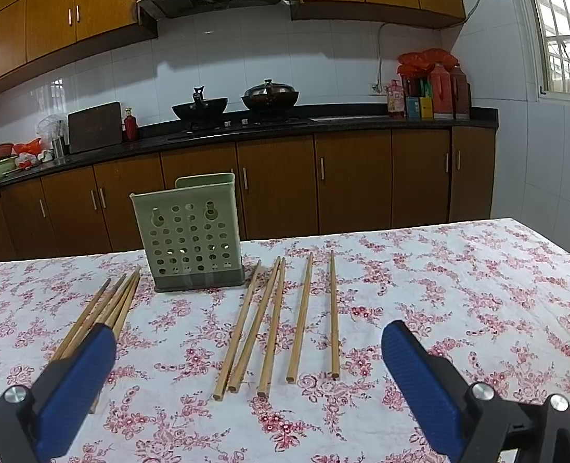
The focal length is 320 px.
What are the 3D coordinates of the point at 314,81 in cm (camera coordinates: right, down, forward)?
(21.4, -97.6, 193.2)

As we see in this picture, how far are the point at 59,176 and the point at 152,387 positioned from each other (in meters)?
1.653

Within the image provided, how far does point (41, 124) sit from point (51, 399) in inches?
97.37

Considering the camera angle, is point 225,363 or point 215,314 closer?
point 225,363

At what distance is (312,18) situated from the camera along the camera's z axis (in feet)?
5.738

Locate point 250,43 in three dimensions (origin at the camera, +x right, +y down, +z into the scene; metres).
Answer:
(-0.190, -1.215, 1.803)

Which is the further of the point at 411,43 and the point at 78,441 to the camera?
the point at 411,43

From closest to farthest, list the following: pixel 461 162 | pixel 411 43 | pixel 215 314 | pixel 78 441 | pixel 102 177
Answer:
pixel 78 441 < pixel 215 314 < pixel 102 177 < pixel 461 162 < pixel 411 43

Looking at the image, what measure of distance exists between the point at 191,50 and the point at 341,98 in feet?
3.399

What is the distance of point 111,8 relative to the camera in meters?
1.282

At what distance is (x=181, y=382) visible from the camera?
26.3 cm

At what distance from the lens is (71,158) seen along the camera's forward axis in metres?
1.547

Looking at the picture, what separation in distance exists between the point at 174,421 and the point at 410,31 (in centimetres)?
249.2

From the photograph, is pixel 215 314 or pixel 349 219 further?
pixel 349 219

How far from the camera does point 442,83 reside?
163.0cm

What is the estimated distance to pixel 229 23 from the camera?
68.44 inches

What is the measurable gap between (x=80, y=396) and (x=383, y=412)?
0.230 m

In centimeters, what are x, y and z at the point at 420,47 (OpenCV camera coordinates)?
(101.5, -132.2, 188.9)

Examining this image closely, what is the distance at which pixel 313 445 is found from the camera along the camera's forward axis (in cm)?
20.0

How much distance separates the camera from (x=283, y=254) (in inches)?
20.21

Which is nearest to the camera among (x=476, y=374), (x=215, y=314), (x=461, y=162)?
(x=476, y=374)

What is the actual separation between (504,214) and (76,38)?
2.755 m

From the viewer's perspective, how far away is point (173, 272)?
0.414 metres
